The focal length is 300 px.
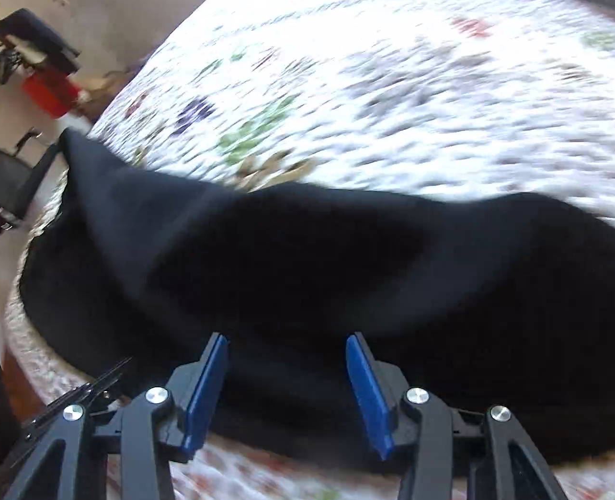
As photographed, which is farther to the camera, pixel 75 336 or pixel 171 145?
pixel 171 145

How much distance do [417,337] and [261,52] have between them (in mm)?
422

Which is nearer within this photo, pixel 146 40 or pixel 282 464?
pixel 282 464

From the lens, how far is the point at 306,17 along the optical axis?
0.397m

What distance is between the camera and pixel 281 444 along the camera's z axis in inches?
5.52

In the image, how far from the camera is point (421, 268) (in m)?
0.136

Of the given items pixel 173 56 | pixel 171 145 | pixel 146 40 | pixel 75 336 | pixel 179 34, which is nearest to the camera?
pixel 75 336

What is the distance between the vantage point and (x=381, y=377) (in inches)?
3.39

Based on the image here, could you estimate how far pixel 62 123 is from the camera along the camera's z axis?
1401 mm

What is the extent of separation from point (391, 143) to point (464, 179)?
0.059 m

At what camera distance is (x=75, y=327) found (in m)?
0.235

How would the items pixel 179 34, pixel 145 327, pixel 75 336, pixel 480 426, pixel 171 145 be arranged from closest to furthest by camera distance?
pixel 480 426, pixel 145 327, pixel 75 336, pixel 171 145, pixel 179 34

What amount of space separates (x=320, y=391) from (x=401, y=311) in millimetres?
59

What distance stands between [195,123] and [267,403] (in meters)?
0.315

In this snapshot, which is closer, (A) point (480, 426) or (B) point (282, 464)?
(A) point (480, 426)

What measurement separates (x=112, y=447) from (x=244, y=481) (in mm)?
119

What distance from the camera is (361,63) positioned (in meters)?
0.250

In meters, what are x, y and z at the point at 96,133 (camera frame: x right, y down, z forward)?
(-0.486, -0.285, 0.521)

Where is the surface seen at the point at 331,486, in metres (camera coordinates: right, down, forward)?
(0.016, 0.127, 0.121)

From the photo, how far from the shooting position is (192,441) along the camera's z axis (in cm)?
6.1

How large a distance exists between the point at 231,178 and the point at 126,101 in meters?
0.538

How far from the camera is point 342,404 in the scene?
13.3cm

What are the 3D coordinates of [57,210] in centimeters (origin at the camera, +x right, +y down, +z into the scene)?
(-46.6, -8.5, 40.2)
